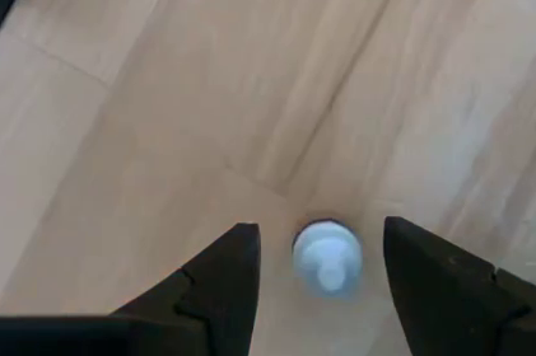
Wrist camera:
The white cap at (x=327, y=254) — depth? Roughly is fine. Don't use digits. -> twelve centimetres
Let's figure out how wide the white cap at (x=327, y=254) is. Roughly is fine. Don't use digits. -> two centimetres
